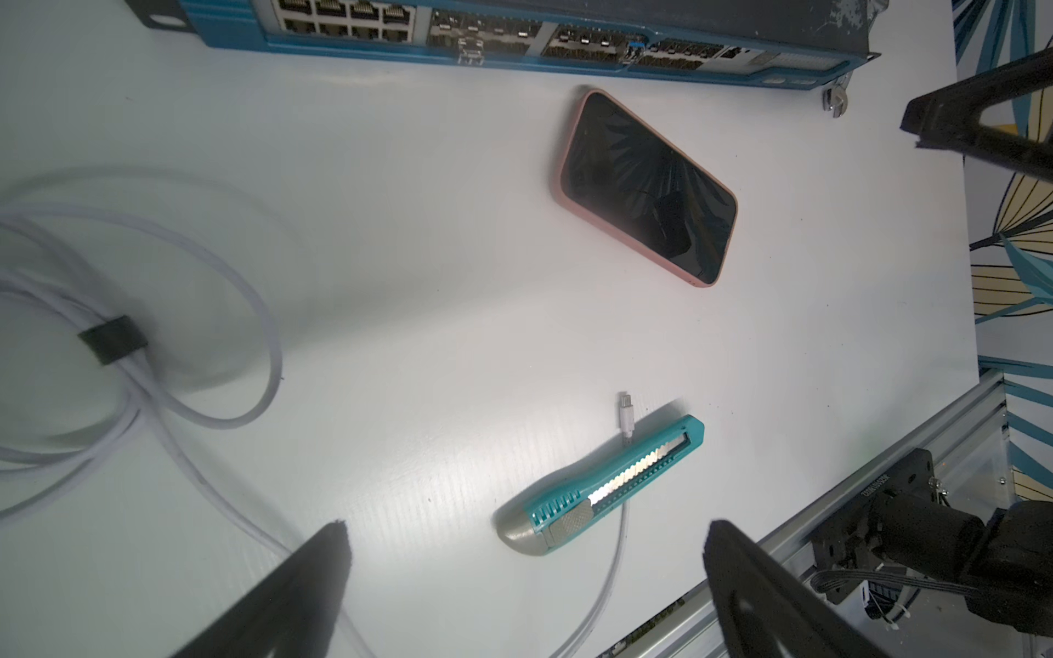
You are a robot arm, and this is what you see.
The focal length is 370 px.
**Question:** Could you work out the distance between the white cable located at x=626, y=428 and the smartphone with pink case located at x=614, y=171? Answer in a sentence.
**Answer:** It's about 163 millimetres.

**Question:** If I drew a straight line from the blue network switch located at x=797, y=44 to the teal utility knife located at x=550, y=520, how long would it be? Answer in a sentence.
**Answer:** They're about 344 millimetres apart.

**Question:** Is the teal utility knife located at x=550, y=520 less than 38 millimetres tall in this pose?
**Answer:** Yes.

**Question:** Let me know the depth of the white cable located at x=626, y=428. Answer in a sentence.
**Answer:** The depth is 258 millimetres.

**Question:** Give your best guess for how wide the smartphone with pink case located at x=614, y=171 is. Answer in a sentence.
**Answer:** It measures about 77 millimetres.

